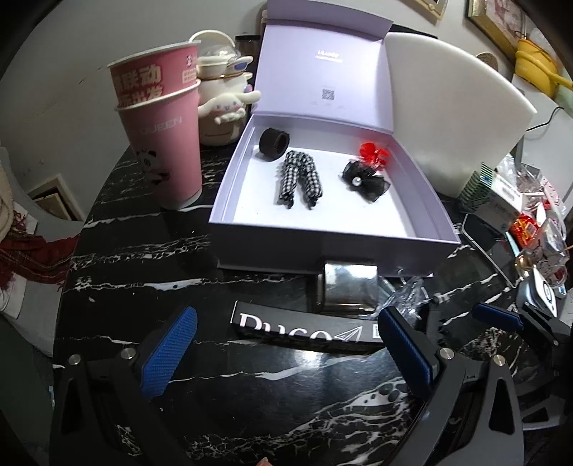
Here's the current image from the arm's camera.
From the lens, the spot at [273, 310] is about 5.8 inches away.
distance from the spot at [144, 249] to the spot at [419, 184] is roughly 12.9 inches
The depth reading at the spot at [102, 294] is 6.2 inches.
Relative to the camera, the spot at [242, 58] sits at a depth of 8.4 inches.
